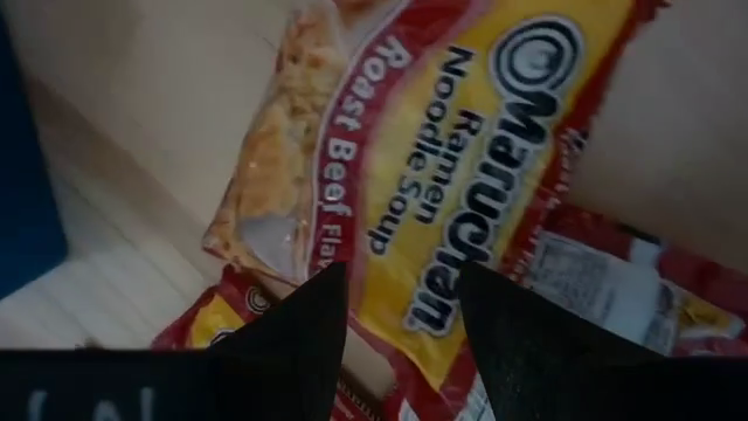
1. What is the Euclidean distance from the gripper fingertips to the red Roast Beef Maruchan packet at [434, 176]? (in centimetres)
3.5 centimetres
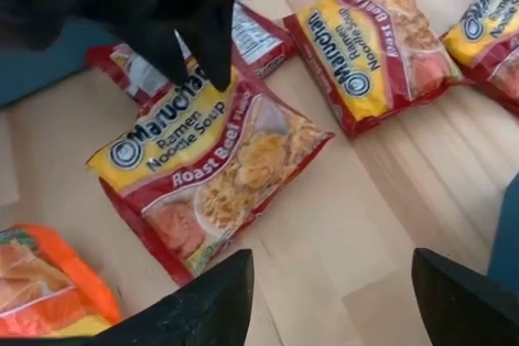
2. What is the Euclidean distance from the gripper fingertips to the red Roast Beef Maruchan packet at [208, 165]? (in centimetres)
15.3 centimetres
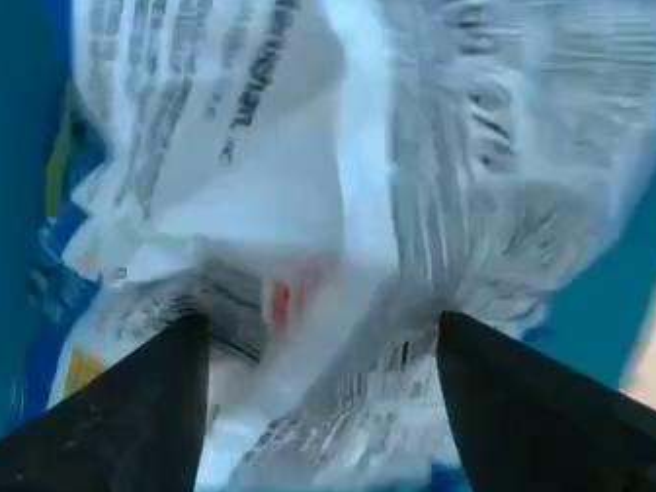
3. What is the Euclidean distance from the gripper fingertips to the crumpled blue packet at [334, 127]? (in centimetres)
3.8 centimetres
